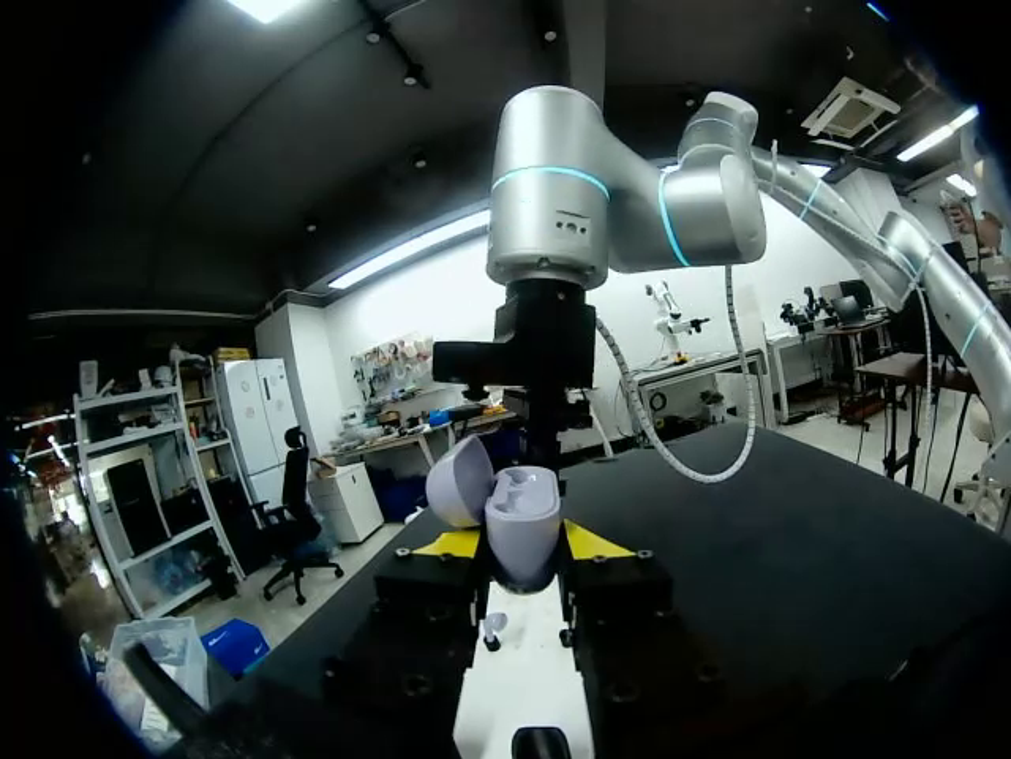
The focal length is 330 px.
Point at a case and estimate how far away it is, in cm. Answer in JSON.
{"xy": [522, 532], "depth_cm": 9.7}
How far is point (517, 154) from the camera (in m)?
0.206
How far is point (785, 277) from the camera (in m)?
2.557
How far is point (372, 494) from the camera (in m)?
2.663
